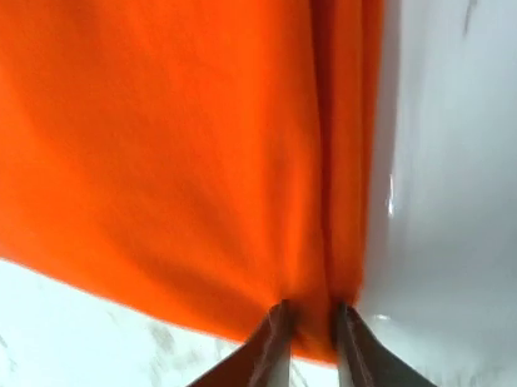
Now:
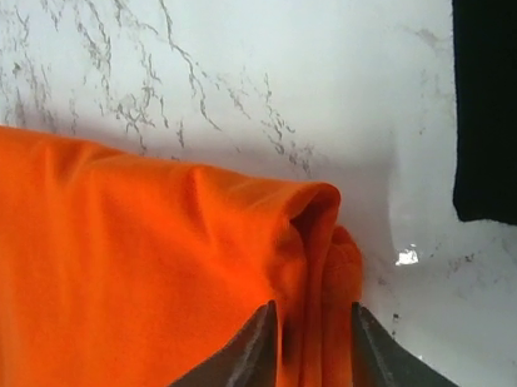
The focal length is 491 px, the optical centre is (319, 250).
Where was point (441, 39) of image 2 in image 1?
out of view
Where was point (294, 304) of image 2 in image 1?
moved
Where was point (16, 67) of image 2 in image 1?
out of view
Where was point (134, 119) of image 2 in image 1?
out of view
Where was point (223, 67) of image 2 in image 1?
out of view
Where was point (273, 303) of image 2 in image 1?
moved
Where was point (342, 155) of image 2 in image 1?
out of view
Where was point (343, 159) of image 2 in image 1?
out of view
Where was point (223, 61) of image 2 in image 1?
out of view
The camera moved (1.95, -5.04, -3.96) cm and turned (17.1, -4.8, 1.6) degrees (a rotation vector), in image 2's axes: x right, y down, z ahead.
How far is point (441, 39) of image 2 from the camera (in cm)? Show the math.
In image 1: out of view, so can't triangulate
Depth ≈ 13.8 cm
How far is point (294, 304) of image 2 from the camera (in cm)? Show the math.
In image 1: it moved, so can't triangulate
Depth ≈ 14.8 cm
